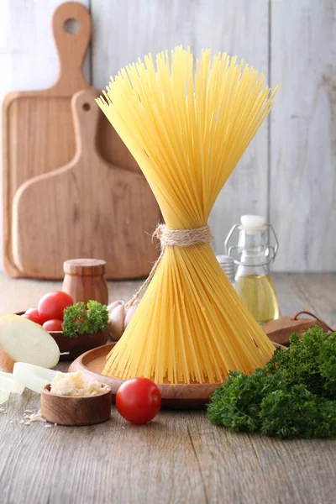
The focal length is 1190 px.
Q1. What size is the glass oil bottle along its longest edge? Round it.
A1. Approx. 4 inches

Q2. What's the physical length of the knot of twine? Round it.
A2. Approx. 3 inches

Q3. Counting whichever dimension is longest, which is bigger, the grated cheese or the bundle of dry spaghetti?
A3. The bundle of dry spaghetti

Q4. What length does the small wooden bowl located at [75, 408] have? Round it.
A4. Approx. 2 inches

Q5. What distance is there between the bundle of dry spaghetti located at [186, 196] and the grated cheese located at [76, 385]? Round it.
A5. Approx. 6 inches

